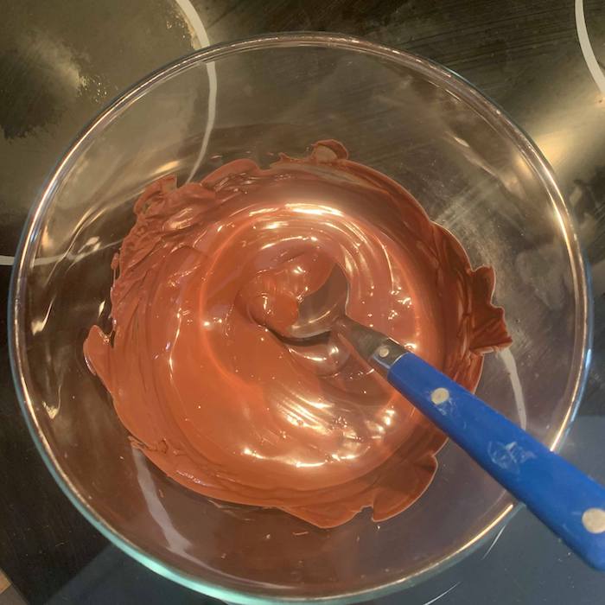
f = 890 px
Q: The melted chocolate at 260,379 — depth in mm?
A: approx. 345 millimeters
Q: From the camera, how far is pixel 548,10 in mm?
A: approx. 368 millimeters
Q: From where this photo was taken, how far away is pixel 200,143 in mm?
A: approx. 342 millimeters
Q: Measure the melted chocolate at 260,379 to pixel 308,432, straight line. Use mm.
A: approx. 28 millimeters
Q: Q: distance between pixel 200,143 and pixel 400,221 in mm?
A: approx. 84 millimeters
